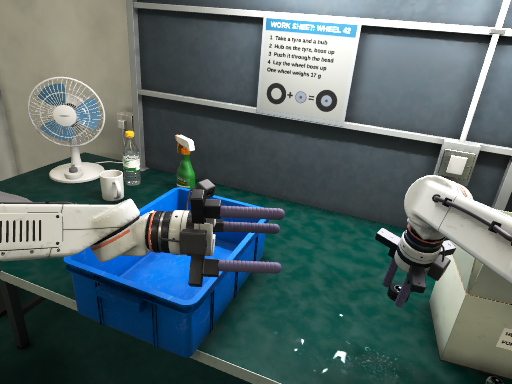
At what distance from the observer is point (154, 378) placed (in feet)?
5.057

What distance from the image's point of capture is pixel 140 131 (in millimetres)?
1580

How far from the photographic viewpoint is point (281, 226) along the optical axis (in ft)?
4.179

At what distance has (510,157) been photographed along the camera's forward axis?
1.115m

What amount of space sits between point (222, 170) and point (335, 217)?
0.494 meters

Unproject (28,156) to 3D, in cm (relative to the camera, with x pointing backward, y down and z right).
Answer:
(-205.1, -19.8, -126.8)

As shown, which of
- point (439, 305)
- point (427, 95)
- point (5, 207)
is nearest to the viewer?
point (5, 207)

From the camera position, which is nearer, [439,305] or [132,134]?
[439,305]

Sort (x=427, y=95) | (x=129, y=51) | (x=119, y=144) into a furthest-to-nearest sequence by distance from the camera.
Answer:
(x=119, y=144)
(x=129, y=51)
(x=427, y=95)

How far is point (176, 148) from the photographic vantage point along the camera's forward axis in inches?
61.62

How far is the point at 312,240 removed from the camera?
3.953 ft

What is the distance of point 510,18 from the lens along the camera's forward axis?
39.29 inches

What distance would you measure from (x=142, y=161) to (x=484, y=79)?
131.0 centimetres

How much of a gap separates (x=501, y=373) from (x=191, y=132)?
1.240 m

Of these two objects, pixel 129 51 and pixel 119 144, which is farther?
pixel 119 144

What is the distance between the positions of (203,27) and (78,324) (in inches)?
57.90

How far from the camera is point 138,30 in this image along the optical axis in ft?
4.701

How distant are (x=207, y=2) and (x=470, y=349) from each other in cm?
128.0

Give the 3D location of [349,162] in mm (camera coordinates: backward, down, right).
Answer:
(-1307, -105, 332)

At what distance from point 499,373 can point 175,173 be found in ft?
4.242

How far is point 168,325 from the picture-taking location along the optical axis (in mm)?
728

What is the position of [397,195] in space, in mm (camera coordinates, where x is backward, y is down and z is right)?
(-1285, 12, 494)

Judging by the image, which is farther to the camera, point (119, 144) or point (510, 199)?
point (119, 144)
